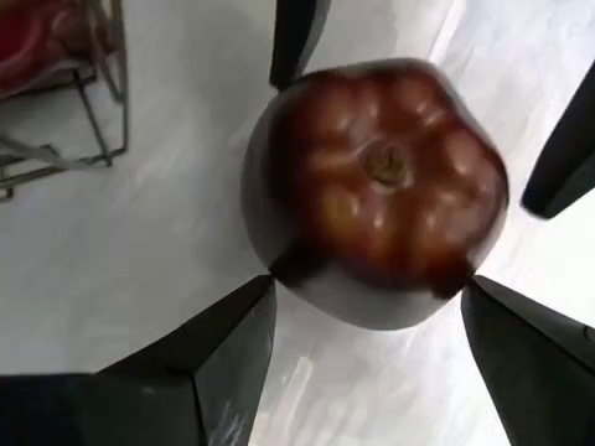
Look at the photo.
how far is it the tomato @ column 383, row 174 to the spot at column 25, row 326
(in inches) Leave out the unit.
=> 4.4
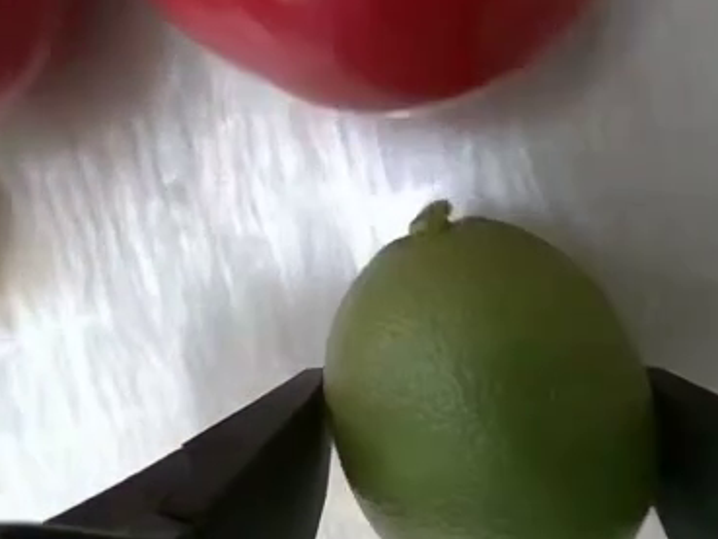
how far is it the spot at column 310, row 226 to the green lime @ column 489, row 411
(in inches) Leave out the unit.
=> 2.4
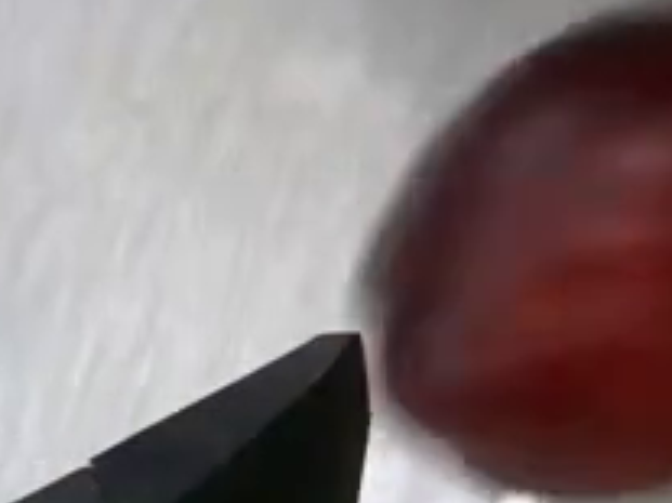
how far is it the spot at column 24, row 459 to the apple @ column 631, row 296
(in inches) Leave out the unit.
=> 5.3
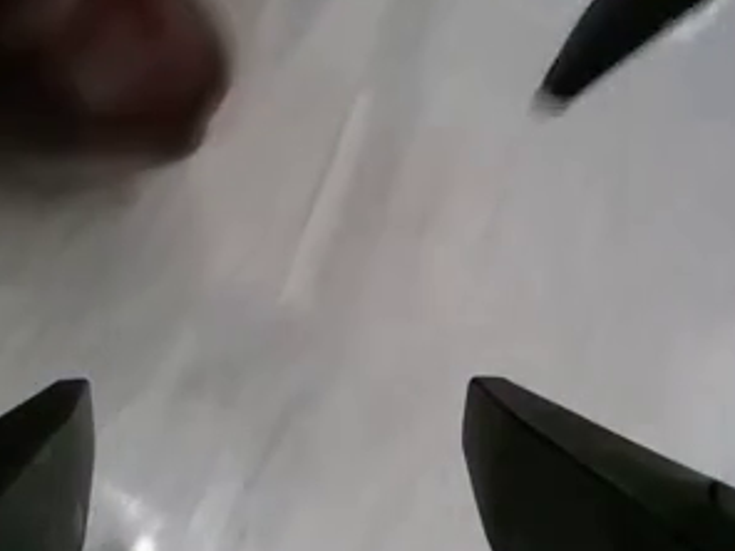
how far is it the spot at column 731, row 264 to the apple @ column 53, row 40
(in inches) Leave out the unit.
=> 10.5
